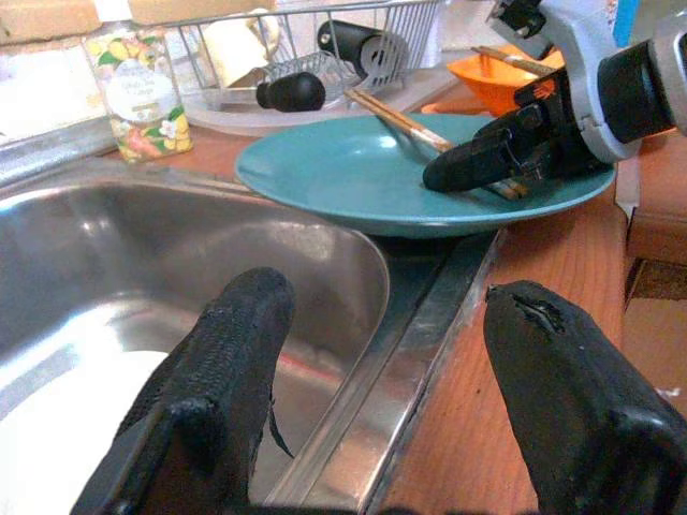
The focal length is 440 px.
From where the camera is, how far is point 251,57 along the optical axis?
546 mm

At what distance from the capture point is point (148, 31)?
41.4 centimetres

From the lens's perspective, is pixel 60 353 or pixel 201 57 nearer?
pixel 60 353

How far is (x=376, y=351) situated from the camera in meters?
0.19

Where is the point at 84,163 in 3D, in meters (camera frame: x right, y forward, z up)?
(-0.271, 0.444, 0.099)

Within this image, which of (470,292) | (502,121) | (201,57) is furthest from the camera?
(201,57)

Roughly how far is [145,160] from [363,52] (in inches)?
12.47

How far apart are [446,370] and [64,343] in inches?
16.02

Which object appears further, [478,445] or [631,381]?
[478,445]

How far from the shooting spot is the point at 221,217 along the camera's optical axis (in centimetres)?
36.3

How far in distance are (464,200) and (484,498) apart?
7.56 inches

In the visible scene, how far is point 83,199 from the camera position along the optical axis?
1.310 feet

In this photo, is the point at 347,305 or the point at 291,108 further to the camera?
the point at 291,108

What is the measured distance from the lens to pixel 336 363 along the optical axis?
12.90 inches

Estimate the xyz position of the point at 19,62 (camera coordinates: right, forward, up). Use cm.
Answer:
(-33.7, 44.3, 20.2)

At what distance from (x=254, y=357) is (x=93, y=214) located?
0.40 metres

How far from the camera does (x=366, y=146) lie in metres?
0.37

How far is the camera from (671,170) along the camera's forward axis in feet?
1.05

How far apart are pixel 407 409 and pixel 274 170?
0.659 ft

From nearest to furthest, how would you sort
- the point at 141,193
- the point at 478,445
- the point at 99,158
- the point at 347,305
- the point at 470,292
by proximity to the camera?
the point at 478,445 → the point at 470,292 → the point at 347,305 → the point at 141,193 → the point at 99,158

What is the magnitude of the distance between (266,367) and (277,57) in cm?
57.3

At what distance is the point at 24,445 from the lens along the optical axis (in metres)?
0.33

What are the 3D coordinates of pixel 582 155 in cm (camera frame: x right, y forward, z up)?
(13.0, 23.8, 5.8)
